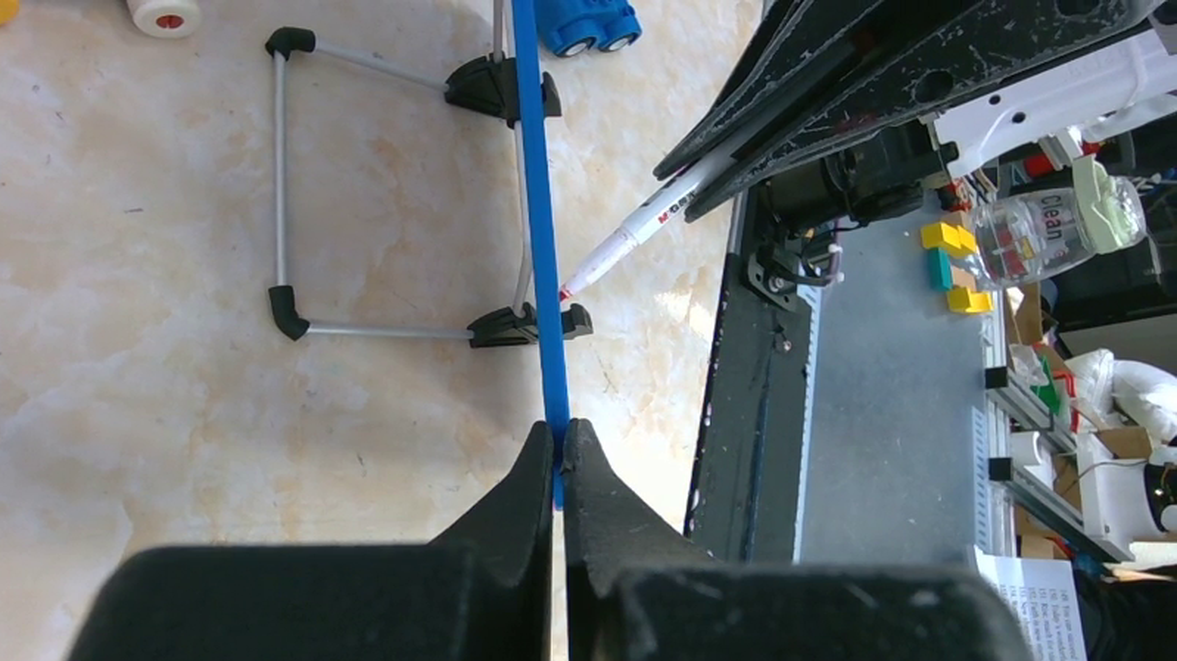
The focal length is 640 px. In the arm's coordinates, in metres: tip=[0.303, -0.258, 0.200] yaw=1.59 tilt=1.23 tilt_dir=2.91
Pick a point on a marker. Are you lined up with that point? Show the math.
Marker: at (668, 202)
Where the gripper would land, going straight down: (329, 486)
Gap right in the image ≈ 0.049 m
Gap up in the image ≈ 0.082 m
Image right, in the arm's axes = (cos(yaw), sin(yaw)) = (cos(1.59), sin(1.59)) = (-0.019, 1.000)
Image up, in the arm's axes = (-sin(yaw), cos(yaw)) = (-1.000, -0.019)
Move = gap right × image right + gap up × image up = 0.049 × (-0.019, 1.000) + 0.082 × (-1.000, -0.019) = (-0.083, 0.047) m
New position = tip + move = (0.303, -0.258) + (-0.083, 0.047) = (0.220, -0.211) m
Distance to move = √((-0.083)² + 0.047²) = 0.095 m
Lined up (within 0.02 m)? 0.095 ≥ 0.02, so no
